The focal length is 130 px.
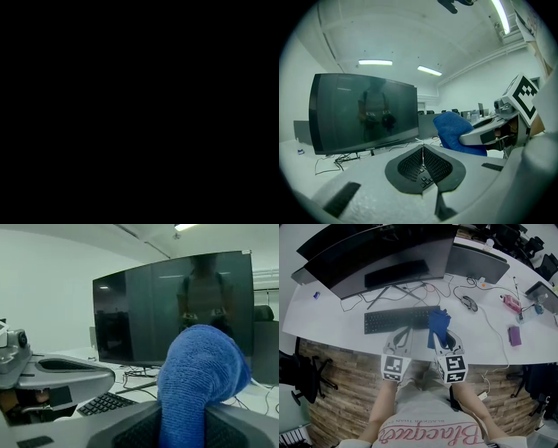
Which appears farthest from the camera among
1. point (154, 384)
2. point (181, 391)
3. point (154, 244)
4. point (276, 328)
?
point (154, 244)

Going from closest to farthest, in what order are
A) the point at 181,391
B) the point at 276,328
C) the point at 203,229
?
the point at 181,391 → the point at 276,328 → the point at 203,229

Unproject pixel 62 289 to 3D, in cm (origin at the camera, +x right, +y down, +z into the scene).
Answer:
(-127.6, -72.9, 214.0)

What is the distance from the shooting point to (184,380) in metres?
0.082

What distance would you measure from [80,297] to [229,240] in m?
3.417

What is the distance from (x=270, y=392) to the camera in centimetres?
29.2

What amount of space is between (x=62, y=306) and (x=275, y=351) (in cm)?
256.6

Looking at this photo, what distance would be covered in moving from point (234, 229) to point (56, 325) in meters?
4.103

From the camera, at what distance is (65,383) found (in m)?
0.123

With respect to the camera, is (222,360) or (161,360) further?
(161,360)

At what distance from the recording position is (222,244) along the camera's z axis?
2.438 meters

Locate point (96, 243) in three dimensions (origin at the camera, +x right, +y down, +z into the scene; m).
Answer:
(-0.949, -1.809, 2.466)

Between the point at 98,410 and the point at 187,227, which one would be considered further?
the point at 187,227

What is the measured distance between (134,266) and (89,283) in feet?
4.025

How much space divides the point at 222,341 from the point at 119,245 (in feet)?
11.194

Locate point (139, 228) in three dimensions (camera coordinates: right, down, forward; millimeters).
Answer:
(-162, -2681, 2921)

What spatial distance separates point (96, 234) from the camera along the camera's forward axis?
244.2 centimetres

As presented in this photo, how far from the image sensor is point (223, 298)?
312mm

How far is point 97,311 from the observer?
0.591m

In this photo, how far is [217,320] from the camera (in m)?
0.331

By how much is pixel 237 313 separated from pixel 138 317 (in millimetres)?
321

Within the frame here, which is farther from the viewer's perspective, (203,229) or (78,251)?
(203,229)

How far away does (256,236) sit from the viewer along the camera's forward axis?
5.783ft
